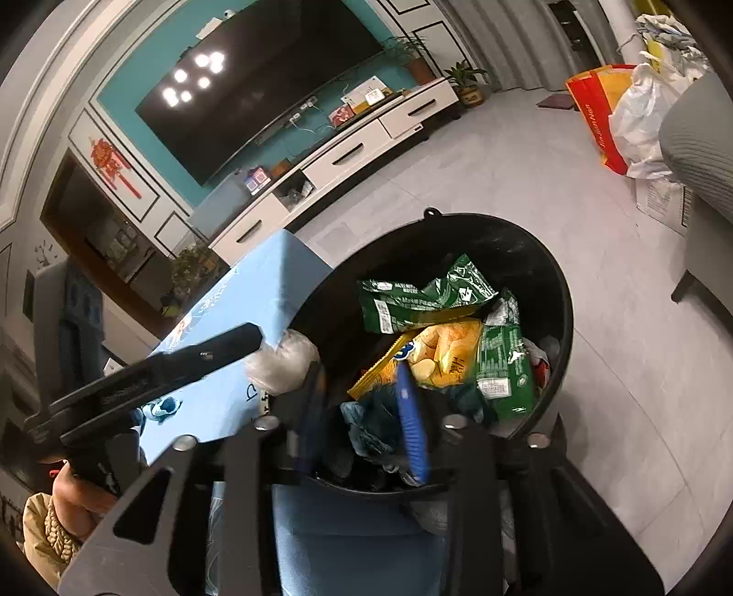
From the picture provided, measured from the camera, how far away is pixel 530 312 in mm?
186

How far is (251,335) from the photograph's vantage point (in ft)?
0.514

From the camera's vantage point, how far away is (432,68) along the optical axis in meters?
1.527

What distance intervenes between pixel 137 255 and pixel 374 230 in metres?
3.638

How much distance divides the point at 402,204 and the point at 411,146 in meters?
0.774

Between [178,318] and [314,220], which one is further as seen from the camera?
[178,318]

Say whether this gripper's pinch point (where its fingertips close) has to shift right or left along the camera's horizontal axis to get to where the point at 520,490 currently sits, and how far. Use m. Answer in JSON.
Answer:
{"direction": "right", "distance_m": 0.042}

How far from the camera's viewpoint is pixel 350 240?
1300 millimetres

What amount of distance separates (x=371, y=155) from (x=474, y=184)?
0.887 m

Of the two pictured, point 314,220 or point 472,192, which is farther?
point 314,220

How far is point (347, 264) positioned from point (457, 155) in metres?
1.318

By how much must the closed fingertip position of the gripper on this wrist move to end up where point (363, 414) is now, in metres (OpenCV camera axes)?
(0.000, 0.042, 0.052)

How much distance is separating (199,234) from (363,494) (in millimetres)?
2293

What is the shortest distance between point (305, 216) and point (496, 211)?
132.1cm

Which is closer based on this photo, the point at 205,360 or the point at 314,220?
the point at 205,360

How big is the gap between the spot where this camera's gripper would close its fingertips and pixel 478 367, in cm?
8.9

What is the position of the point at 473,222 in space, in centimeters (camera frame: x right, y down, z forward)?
(8.5, -5.9, 20.1)

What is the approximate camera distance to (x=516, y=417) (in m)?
0.129

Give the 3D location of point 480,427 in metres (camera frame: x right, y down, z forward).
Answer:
(0.035, 0.039, 0.073)

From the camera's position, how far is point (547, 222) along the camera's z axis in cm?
66.9

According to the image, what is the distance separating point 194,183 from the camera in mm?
1715

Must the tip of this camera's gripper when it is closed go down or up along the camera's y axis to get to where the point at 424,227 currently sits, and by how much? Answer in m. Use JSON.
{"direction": "up", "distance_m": 0.097}

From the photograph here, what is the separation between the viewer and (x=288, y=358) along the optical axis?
0.171m

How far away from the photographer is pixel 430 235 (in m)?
0.237

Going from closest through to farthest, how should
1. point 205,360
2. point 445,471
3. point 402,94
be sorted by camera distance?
1. point 445,471
2. point 205,360
3. point 402,94

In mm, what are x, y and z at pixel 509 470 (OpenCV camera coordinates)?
(42, 49, 61)

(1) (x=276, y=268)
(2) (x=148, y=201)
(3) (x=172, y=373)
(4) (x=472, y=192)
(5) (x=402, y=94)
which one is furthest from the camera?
(2) (x=148, y=201)
